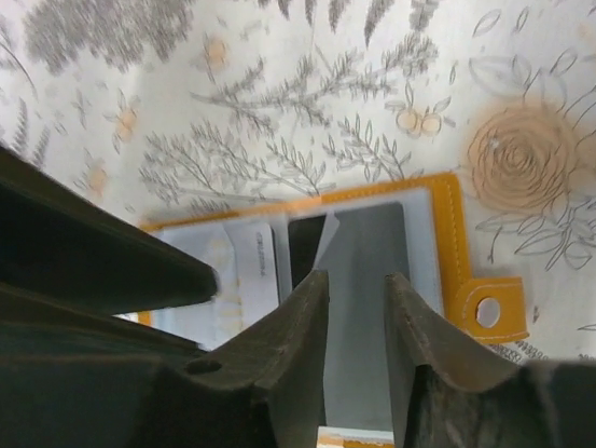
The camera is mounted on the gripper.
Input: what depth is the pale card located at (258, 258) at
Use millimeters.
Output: 203 mm
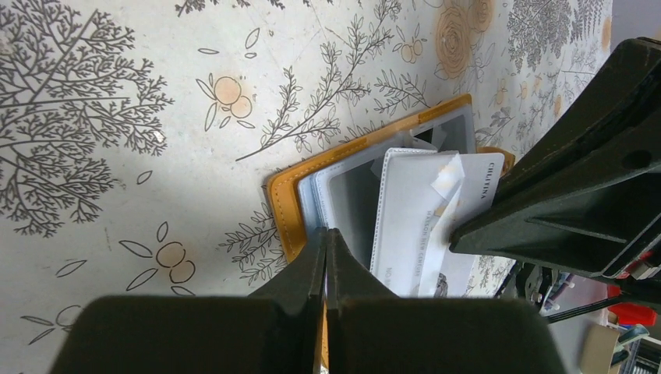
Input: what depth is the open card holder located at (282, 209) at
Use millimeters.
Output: 139 mm
